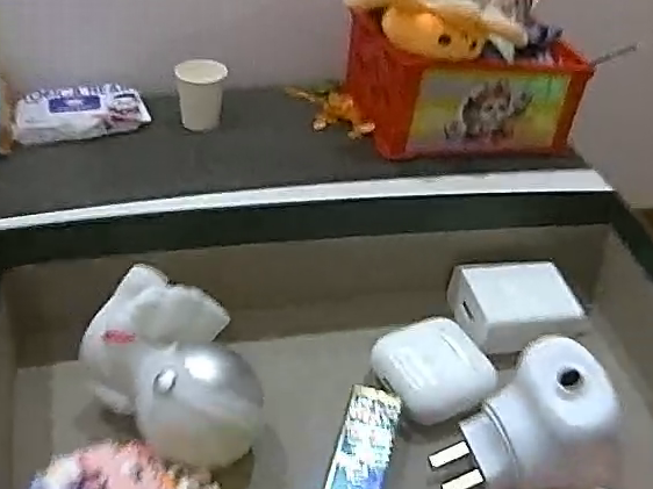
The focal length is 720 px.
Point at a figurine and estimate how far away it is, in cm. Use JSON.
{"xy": [176, 374], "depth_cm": 22.2}
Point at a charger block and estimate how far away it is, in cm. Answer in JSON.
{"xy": [518, 295], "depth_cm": 29.9}
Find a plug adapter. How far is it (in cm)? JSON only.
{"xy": [531, 433], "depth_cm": 23.0}
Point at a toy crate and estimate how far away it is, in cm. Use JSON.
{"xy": [472, 100], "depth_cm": 95.0}
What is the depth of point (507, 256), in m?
0.32
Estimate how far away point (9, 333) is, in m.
0.27
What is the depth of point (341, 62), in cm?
112.3
